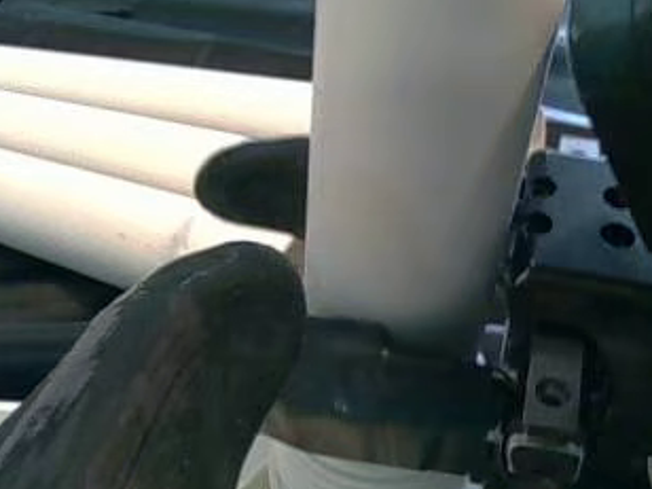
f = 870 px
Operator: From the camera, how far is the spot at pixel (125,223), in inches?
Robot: About 11.9 in
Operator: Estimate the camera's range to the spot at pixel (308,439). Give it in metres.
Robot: About 0.185 m
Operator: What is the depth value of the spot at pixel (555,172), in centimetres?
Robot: About 17.6 cm
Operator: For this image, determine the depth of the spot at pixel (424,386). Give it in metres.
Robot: About 0.170 m
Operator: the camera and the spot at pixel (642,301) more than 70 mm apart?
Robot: Yes
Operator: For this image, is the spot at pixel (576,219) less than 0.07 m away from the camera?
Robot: No
